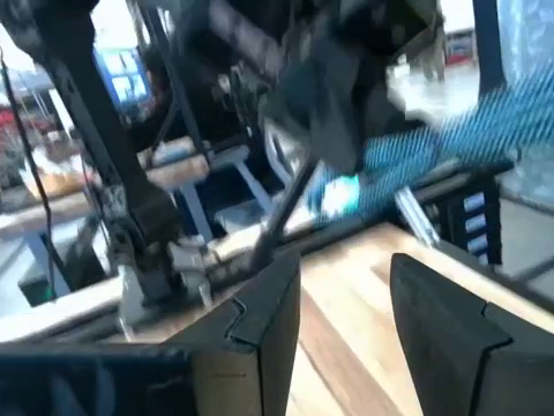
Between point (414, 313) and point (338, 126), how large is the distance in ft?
0.379

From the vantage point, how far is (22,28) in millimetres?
404

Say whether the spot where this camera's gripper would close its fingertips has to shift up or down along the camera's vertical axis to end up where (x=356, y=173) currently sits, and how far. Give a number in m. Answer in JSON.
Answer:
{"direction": "up", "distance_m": 0.035}

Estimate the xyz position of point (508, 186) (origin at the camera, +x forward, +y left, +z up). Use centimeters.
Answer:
(259.8, -171.4, 15.9)

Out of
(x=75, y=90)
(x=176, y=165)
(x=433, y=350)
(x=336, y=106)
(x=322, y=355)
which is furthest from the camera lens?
(x=176, y=165)

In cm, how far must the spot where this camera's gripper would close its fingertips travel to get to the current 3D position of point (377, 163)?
6.6

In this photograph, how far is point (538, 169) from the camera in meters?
2.269

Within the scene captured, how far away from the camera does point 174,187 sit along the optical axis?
1.551 meters

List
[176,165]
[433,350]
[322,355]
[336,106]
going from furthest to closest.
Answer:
[176,165] > [322,355] > [336,106] > [433,350]

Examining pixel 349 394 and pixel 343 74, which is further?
pixel 349 394

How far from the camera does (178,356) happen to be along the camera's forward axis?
37 millimetres

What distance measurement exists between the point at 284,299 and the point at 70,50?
1.516 ft

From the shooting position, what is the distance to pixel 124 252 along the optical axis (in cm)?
50.2

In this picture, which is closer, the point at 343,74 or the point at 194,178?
the point at 343,74

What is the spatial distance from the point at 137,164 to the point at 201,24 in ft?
1.083

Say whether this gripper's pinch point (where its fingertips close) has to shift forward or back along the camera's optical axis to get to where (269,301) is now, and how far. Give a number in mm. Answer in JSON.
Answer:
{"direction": "back", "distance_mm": 32}

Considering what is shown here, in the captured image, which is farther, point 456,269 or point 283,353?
point 456,269

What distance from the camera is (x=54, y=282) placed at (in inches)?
60.58

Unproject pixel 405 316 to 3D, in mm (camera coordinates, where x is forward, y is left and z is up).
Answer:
(88, -32, -26)

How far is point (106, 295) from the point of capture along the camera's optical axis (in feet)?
2.114

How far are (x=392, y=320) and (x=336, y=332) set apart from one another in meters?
0.065

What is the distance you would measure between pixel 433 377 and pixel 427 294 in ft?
0.056

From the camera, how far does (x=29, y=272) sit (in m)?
1.944

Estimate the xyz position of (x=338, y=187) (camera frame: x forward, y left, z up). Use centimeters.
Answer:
(16.9, -2.8, 0.9)

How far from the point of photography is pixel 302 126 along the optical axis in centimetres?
20.6

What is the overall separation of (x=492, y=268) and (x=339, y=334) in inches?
8.28

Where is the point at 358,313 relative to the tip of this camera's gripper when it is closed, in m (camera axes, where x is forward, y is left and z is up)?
(0.326, -0.075, -0.105)
